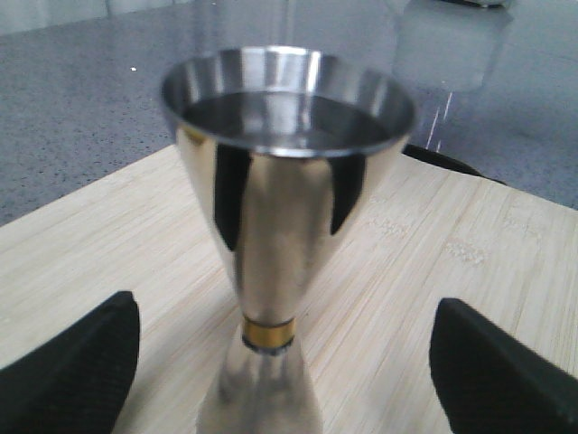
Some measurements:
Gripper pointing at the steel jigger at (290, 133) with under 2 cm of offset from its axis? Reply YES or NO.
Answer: NO
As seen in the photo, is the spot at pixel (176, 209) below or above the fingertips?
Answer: above
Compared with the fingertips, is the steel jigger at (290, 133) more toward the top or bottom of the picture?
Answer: top
